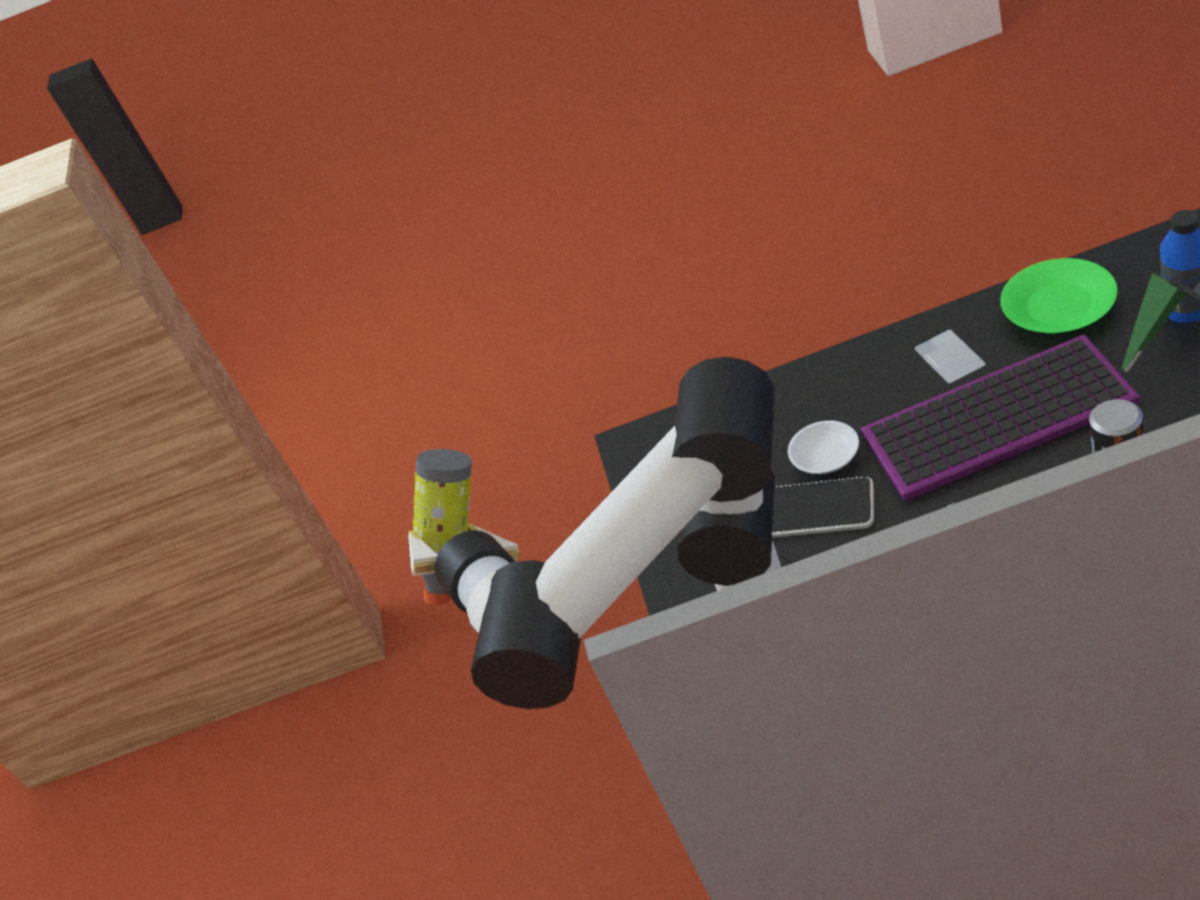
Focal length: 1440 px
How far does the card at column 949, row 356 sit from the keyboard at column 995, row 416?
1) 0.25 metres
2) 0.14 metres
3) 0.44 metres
2
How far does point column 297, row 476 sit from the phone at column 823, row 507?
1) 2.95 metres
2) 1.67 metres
2
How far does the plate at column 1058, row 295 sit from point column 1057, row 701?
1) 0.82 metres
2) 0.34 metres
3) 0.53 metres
1
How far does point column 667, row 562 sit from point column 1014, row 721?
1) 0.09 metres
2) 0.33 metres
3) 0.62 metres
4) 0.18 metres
3
